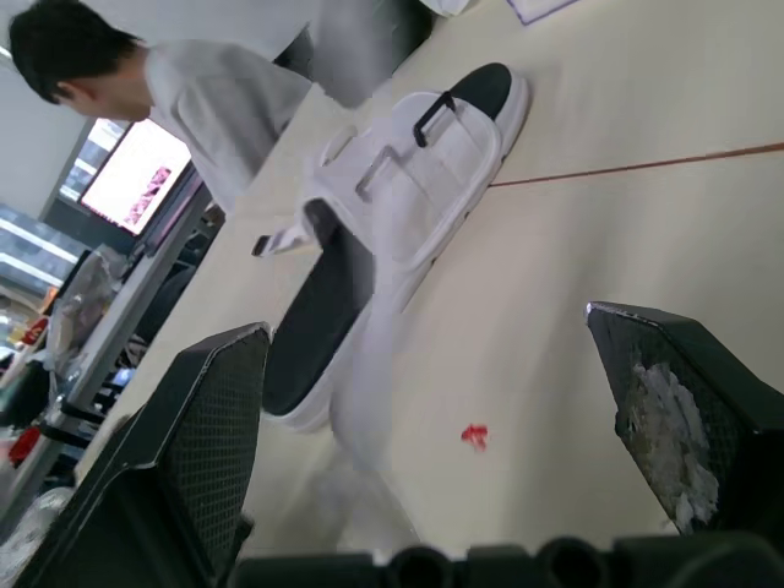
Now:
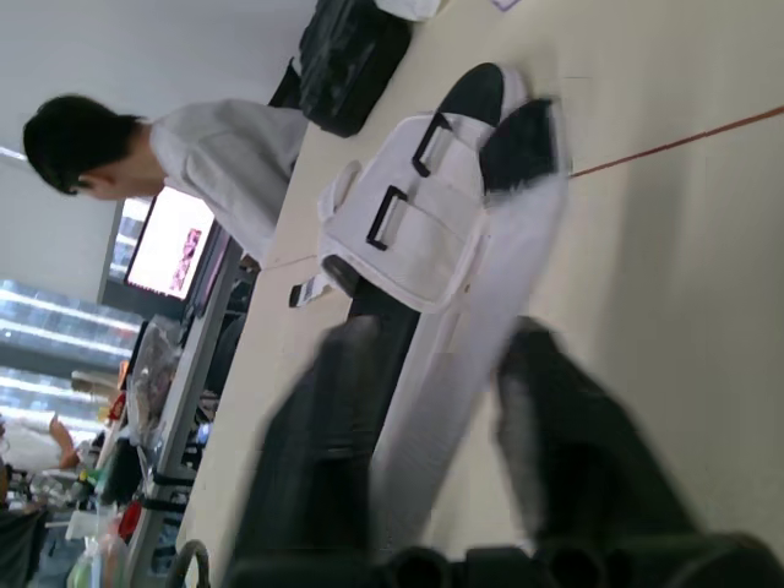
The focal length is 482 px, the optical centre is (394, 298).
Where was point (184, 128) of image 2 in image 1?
[184, 61]
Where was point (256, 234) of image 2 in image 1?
[232, 183]
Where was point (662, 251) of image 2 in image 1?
[613, 250]
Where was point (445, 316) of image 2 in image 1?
[407, 281]
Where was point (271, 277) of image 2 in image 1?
[238, 225]
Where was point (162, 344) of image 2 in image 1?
[102, 275]
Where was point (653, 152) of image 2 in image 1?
[625, 169]
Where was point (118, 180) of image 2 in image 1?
[100, 97]
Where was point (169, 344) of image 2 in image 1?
[110, 277]
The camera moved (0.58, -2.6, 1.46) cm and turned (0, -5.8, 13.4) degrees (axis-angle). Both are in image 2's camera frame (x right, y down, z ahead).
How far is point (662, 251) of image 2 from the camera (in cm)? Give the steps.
Match in image 1: (613, 250)
Lens distortion: small
Without the rotation = (613, 250) rotated by (0, 5.8, -13.4) degrees = (656, 190)
Shift in y = 190 - 251 = -61 px
Pixels from centre = 190 - 298 = -108 px
Depth = (focal length * move down - pixels from centre * move ahead) / shift = (482 * (-2.6) - (-108) * 1.46) / (-61) = (-1253.2 - (-157.68)) / (-61) = -1095.52 / (-61) = 18.0 cm
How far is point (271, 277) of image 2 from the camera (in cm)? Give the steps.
Match in image 1: (238, 225)
Lens distortion: small
Without the rotation = (238, 225) rotated by (0, 5.8, -13.4) degrees = (278, 259)
Shift in y = 259 - 277 = -18 px
Pixels from centre = 259 - 298 = -39 px
Depth = (focal length * move down - pixels from centre * move ahead) / shift = (482 * (-2.6) - (-39) * 1.46) / (-18) = (-1253.2 - (-56.94)) / (-18) = -1196.26 / (-18) = 66.5 cm
